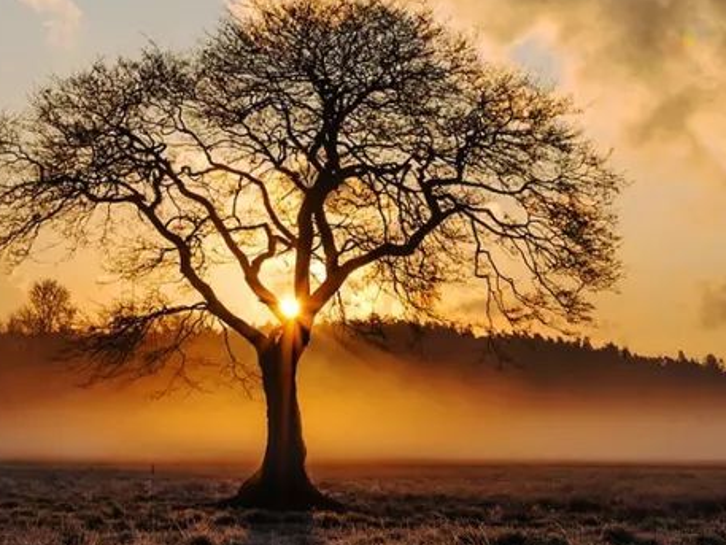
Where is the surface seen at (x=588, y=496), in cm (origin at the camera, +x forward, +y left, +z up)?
(3468, -635, -626)

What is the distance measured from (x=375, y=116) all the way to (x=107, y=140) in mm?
7841

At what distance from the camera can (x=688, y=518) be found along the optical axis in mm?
28096

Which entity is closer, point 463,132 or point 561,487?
point 463,132

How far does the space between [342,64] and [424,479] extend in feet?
70.8

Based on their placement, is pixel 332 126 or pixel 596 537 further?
pixel 332 126

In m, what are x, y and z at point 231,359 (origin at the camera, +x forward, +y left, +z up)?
(36.91, 3.85, -2.54)

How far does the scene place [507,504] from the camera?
106 ft

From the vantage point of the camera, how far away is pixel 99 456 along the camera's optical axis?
80.7 m

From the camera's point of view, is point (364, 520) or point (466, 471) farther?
point (466, 471)

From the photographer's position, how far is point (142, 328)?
36.3 metres

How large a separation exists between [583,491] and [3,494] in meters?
16.9

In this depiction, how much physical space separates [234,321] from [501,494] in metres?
9.41

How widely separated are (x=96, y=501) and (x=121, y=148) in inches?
394

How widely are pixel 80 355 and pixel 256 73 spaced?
9653 mm

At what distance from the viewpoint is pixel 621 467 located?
2685 inches

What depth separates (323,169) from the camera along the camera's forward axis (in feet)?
116

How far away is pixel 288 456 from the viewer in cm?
3450

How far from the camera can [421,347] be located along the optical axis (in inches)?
1434

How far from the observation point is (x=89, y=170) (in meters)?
35.9

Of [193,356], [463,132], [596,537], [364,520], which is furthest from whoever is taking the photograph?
[193,356]

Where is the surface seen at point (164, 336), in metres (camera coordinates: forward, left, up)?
(37.28, 5.86, -1.84)

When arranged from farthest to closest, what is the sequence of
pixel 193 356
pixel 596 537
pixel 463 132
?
pixel 193 356 > pixel 463 132 > pixel 596 537
